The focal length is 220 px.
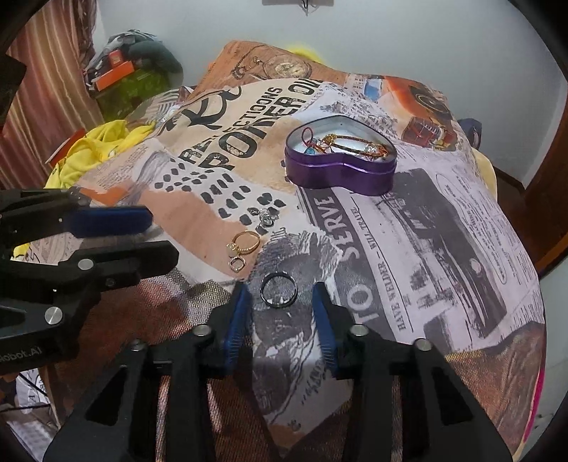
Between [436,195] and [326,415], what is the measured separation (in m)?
0.202

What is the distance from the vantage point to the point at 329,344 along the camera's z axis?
7.6cm

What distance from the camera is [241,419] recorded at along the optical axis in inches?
3.00

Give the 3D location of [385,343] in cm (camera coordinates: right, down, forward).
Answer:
(4.1, 4.1, 6.9)

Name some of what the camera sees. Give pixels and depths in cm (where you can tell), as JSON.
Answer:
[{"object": "dark ring", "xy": [279, 293]}, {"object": "purple heart box", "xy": [339, 176], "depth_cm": 17.9}, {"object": "printed bedspread", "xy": [444, 249], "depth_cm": 13.0}]

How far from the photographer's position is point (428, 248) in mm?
132

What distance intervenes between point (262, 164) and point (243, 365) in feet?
0.588

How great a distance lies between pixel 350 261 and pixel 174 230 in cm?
11.9

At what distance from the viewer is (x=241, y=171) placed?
7.84 inches

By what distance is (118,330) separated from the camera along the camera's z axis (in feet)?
0.315

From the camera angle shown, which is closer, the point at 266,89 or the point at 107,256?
the point at 107,256

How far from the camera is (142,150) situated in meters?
0.186

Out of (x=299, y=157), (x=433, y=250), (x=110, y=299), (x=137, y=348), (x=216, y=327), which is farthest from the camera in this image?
(x=299, y=157)

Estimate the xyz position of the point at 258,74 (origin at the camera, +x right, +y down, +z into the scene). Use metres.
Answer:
(-0.045, -0.397, 0.436)

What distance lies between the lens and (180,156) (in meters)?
0.208

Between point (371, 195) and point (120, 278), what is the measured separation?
18.8 cm

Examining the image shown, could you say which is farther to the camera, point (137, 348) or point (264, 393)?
point (264, 393)

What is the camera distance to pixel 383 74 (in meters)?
0.942
